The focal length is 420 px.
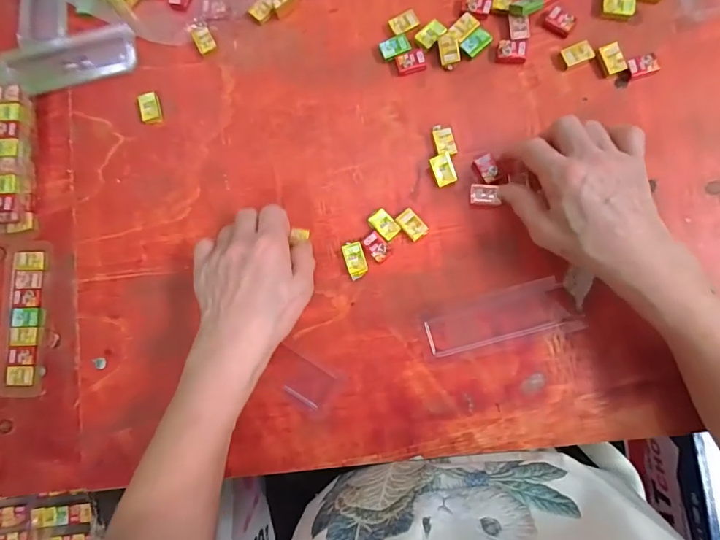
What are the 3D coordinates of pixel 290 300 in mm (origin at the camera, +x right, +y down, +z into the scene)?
(-51, 22, 307)

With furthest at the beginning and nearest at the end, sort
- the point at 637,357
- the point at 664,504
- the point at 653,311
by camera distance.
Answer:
the point at 664,504 > the point at 637,357 > the point at 653,311

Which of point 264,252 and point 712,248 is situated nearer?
point 264,252

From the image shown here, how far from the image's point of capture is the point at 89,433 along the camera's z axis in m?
0.373

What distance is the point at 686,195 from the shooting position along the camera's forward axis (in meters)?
0.352

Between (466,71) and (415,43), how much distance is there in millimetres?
52

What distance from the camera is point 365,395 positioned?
35.6cm

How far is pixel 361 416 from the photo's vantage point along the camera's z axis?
35.3 centimetres

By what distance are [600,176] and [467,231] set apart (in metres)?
0.108

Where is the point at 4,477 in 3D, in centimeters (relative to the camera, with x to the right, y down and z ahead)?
(-31.9, 18.6, 38.0)

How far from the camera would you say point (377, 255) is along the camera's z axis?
36.3cm

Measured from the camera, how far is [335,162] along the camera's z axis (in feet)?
1.265

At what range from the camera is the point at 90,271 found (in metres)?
0.391

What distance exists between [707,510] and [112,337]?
917mm

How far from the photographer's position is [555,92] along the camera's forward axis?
0.373 m

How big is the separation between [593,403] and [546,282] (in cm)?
10.3

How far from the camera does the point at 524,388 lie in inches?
13.68

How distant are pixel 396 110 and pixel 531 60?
0.127 metres

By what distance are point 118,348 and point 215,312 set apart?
146 mm

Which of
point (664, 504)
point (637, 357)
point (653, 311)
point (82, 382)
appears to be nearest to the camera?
point (653, 311)

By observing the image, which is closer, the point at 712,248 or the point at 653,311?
the point at 653,311

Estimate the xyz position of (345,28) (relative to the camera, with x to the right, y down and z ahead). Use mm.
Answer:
(-14, -225, 395)

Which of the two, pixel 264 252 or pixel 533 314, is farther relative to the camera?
pixel 533 314
